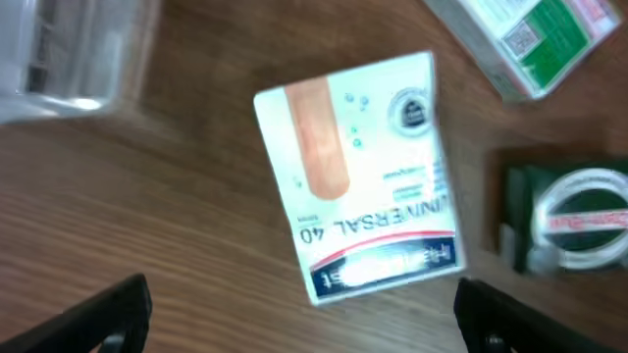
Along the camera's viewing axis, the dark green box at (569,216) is 16.5cm out.
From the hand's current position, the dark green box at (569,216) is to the right.
